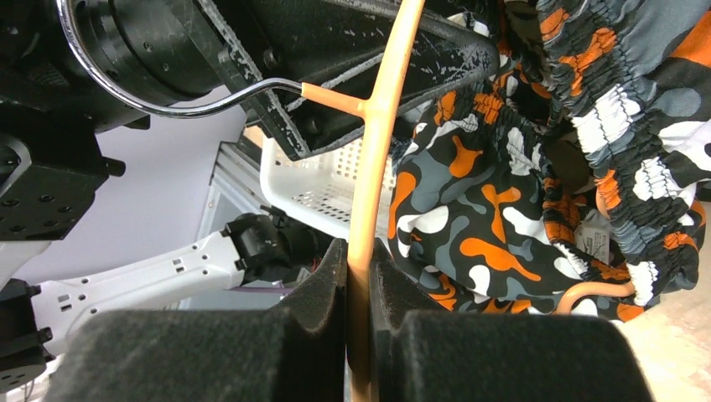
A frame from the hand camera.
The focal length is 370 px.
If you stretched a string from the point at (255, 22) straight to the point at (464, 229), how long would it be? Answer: about 8.0 inches
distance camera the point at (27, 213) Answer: about 7.5 inches
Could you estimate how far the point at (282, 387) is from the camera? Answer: about 1.2 inches
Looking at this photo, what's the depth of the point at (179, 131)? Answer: about 25.3 inches
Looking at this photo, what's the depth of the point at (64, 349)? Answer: about 13.5 inches
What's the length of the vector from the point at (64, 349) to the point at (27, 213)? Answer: about 9.0 inches
